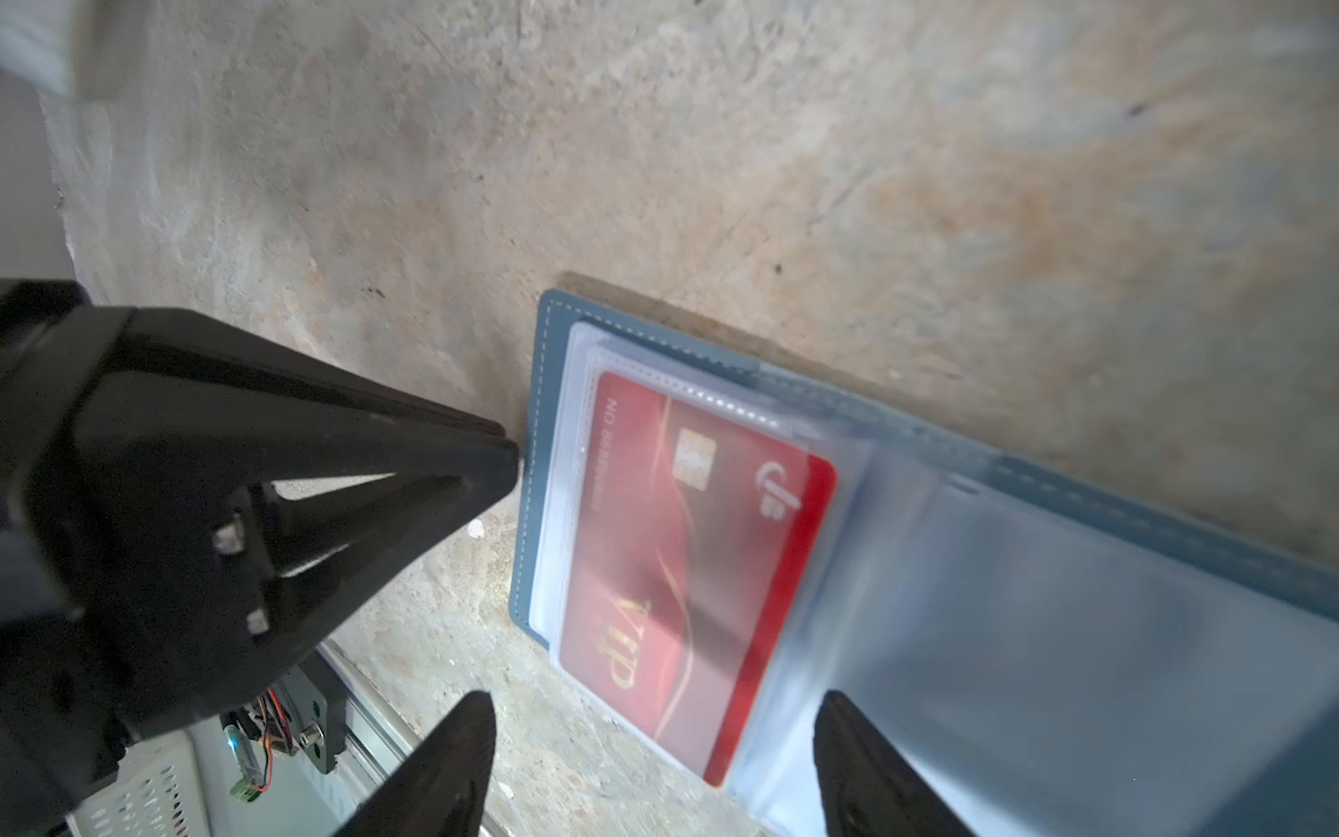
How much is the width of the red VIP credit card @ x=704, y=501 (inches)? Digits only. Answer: 2.2
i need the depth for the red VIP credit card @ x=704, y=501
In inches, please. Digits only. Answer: 3.9
